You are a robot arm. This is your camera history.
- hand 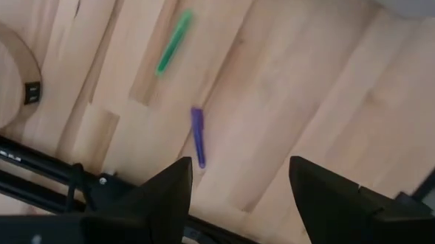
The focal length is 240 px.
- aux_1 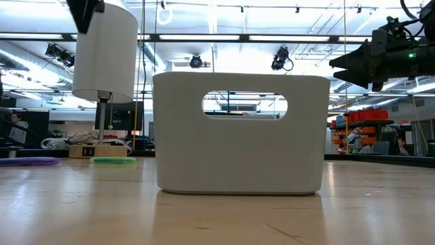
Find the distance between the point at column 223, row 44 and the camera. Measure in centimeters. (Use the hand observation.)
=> 29.3
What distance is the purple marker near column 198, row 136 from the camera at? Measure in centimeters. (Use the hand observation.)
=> 32.1
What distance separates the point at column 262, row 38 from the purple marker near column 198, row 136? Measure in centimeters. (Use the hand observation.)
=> 14.9
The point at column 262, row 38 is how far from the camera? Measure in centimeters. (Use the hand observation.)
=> 28.9
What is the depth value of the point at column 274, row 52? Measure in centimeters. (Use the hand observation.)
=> 29.3
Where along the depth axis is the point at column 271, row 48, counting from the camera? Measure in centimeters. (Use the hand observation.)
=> 29.3
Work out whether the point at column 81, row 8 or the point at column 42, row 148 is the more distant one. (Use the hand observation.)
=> point at column 42, row 148
